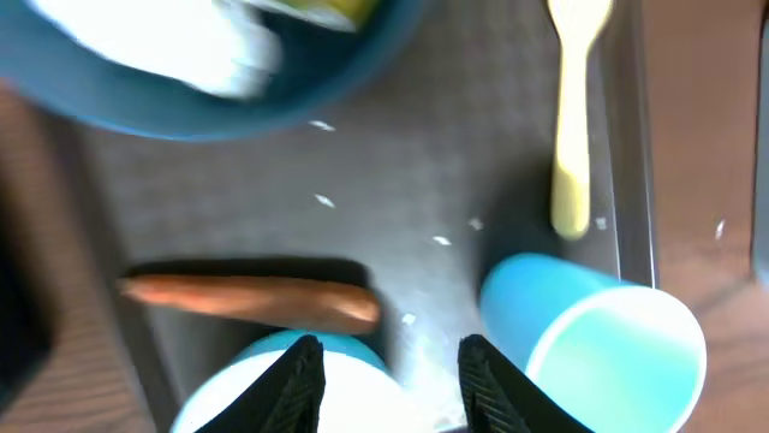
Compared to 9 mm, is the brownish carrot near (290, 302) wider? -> yes
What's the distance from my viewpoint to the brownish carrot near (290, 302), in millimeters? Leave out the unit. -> 195
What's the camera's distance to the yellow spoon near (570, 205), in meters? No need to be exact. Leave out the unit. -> 0.22
